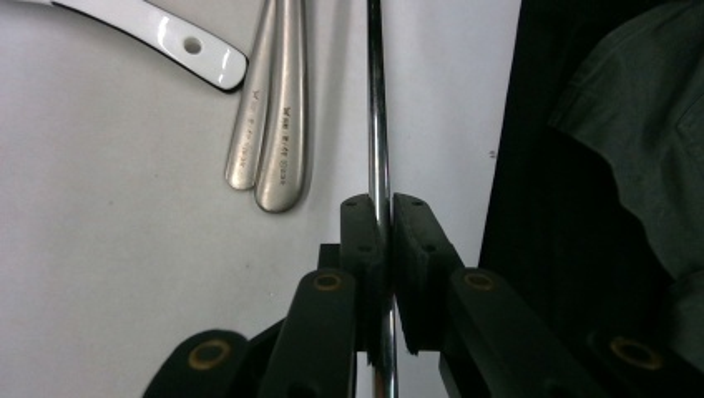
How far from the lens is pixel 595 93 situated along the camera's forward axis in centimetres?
20.3

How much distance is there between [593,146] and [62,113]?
9.76 inches

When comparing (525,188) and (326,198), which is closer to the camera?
(326,198)

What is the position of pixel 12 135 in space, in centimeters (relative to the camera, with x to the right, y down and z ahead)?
(-12.8, -2.4, 13.5)

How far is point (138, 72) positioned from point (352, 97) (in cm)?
8.5

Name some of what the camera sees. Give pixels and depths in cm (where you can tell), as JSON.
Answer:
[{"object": "fork", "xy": [274, 108], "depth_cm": 14.2}, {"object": "thin metal chopstick", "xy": [379, 108]}, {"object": "white ceramic spoon", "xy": [166, 33], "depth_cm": 13.1}]

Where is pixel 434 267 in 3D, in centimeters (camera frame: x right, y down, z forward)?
(1.6, 1.4, 7.2)

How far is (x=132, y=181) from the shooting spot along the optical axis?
0.449ft

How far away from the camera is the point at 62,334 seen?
0.13 meters

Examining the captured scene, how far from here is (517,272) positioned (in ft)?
0.68

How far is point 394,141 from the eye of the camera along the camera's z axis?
145 millimetres

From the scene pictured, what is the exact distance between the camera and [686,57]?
0.22 meters

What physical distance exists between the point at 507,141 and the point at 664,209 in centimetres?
9.0

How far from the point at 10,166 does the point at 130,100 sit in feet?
0.16

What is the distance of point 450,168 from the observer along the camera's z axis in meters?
0.15

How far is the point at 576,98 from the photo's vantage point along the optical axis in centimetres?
20.9

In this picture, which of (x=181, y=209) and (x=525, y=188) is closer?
(x=181, y=209)
